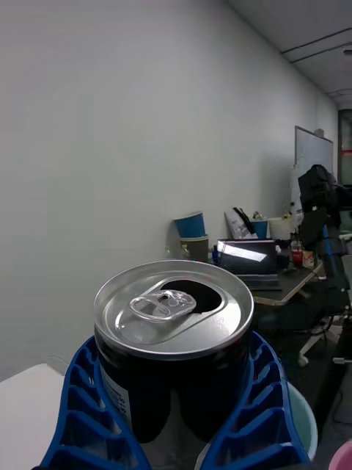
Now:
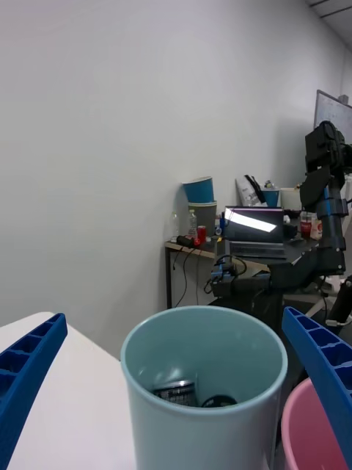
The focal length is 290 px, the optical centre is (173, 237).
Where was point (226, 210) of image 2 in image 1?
[219, 243]
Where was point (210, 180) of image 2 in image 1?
[200, 215]
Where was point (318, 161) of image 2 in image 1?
[313, 202]
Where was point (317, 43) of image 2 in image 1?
[290, 85]
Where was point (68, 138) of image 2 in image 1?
[61, 181]
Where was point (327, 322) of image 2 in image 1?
[334, 359]
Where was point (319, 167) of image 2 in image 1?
[315, 208]
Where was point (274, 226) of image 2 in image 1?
[266, 256]
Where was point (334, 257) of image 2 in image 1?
[339, 297]
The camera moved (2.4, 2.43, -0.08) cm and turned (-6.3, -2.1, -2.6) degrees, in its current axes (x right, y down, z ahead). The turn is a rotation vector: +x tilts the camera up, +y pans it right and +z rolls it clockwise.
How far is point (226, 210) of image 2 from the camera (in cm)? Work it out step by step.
Match in image 1: (219, 243)
Lens distortion: small
Corrected for the turn = (219, 243) rotated by (6.3, 2.1, 2.6) degrees = (231, 213)
Parallax in x = 231 - 226 = 5 px, too small to triangulate
Depth: about 184.9 cm
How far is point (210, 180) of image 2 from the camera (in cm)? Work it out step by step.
Match in image 1: (200, 215)
Lens distortion: small
Corrected for the turn = (200, 215) rotated by (6.3, 2.1, 2.6) degrees = (213, 184)
Parallax in y = 184 - 180 = 4 px, too small to triangulate
Depth: about 184.2 cm
